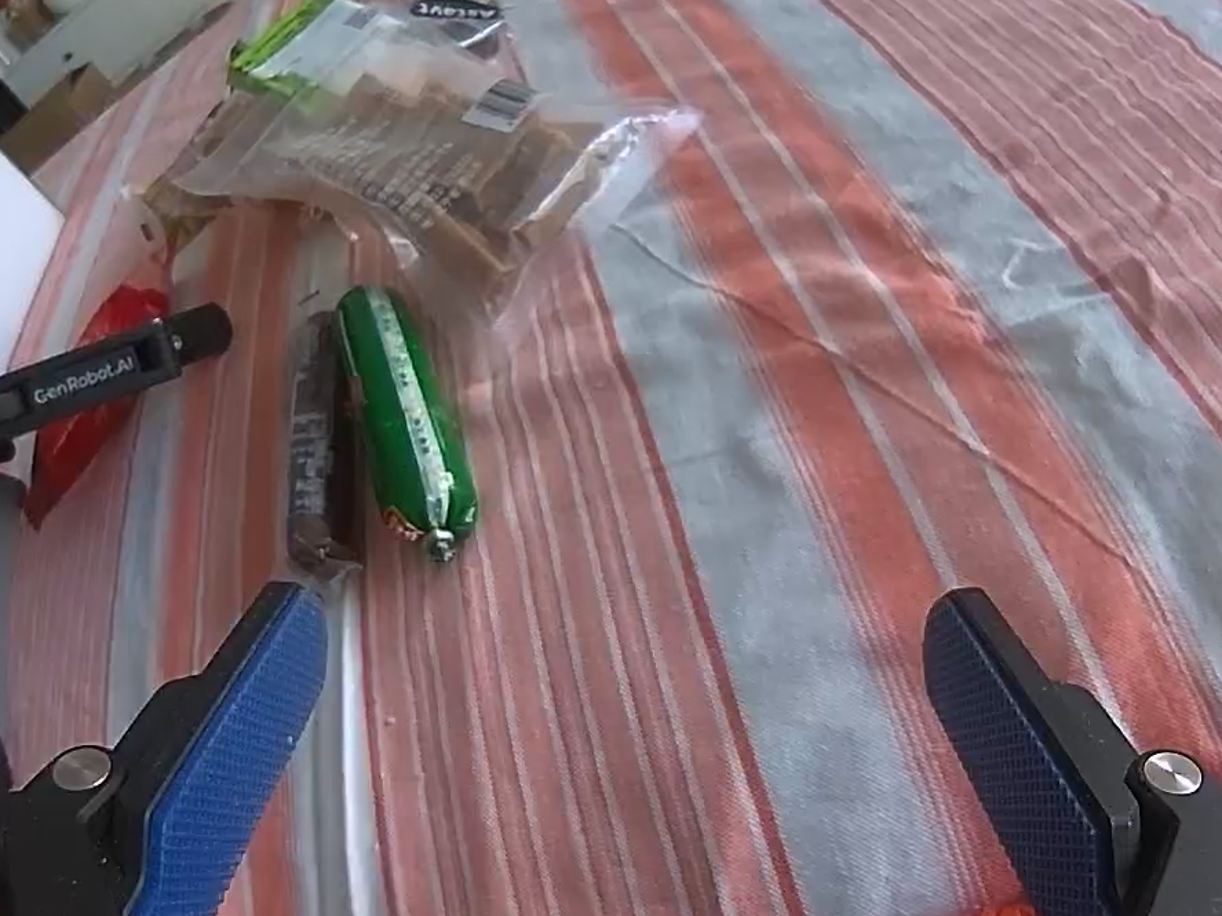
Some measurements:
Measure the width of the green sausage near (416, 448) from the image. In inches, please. About 1 inch across.
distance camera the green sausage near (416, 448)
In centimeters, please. Close to 20 centimeters.
